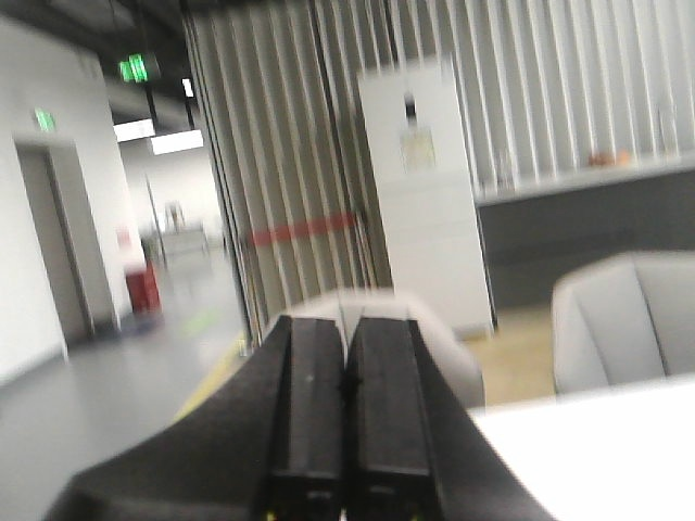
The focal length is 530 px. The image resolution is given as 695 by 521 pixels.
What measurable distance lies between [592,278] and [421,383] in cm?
116.4

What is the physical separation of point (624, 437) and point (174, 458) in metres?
0.850

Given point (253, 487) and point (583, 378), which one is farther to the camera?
point (583, 378)

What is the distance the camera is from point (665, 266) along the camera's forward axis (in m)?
1.107

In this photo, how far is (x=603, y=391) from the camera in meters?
1.030

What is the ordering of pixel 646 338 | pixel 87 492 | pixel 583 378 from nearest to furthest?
pixel 87 492
pixel 583 378
pixel 646 338

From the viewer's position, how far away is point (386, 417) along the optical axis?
82mm

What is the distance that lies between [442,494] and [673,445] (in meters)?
0.823

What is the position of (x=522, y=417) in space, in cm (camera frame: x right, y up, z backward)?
(28.5, -29.6, -87.5)

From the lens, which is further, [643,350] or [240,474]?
[643,350]

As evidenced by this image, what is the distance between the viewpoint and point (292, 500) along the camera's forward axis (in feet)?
0.238

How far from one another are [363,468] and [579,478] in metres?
0.741

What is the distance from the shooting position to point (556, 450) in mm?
763

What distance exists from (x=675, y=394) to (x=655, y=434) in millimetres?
140

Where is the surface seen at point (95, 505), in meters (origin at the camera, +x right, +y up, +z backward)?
(-0.029, -0.030, -0.061)

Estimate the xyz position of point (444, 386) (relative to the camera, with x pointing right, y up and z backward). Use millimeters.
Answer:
(17, -26, -92)

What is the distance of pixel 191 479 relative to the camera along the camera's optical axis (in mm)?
66

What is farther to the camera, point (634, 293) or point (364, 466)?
point (634, 293)

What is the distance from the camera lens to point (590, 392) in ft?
3.302

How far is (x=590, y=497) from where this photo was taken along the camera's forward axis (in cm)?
65.0

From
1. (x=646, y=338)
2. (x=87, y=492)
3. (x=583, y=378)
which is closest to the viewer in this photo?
(x=87, y=492)

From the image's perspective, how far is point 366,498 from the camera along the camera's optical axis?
7.2 centimetres

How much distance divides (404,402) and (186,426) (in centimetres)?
3.4
